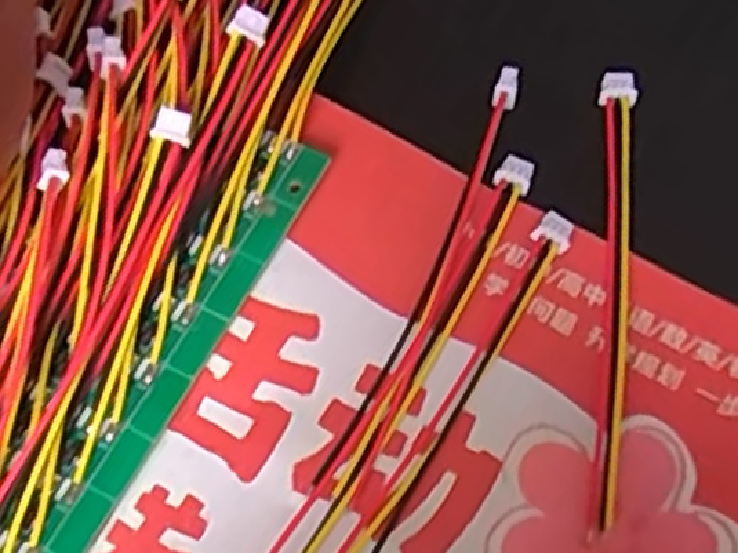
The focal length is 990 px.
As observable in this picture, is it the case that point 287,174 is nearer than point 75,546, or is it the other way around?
point 75,546

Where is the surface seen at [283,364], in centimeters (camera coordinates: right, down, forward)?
(-1.2, 1.3, 14.4)

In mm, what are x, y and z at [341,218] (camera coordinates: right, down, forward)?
(-4, -8, 152)

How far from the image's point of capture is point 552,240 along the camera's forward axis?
0.148 m

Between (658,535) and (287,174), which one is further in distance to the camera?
(287,174)

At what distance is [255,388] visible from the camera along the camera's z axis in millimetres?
143

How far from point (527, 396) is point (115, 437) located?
59mm

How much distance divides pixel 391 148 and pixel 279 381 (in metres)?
0.041

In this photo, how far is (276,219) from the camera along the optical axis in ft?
0.492

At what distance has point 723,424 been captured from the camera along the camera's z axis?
0.138 metres

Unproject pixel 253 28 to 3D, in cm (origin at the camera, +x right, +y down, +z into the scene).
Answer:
(-1.7, -3.6, 15.1)

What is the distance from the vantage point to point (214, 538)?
13.5cm

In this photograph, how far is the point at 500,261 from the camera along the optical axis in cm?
15.0

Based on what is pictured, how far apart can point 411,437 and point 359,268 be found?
27mm

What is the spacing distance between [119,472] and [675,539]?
0.254 feet

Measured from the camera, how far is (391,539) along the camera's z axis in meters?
0.132

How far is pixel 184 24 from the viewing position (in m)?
0.154

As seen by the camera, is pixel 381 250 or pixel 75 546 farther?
pixel 381 250

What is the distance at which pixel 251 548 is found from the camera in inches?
5.27

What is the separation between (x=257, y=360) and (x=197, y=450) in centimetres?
1.6

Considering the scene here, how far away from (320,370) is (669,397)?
51mm
